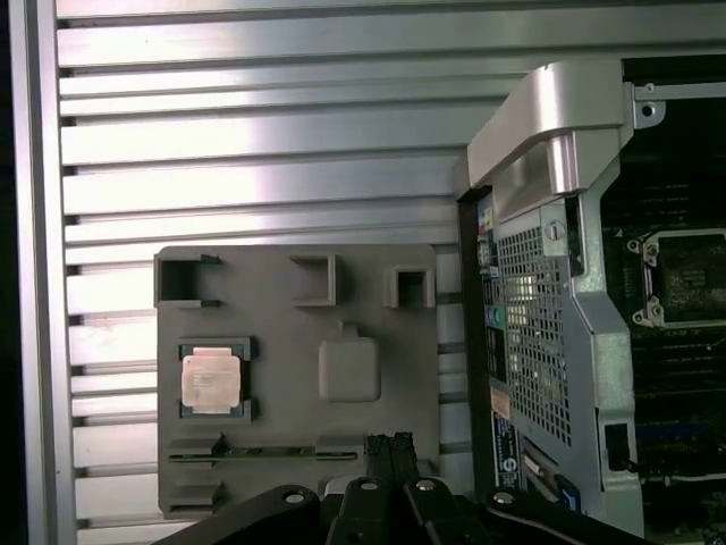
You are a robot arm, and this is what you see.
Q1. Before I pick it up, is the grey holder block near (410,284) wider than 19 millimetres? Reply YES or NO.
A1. YES

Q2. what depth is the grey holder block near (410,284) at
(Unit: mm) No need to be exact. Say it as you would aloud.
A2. three hundred forty-three millimetres

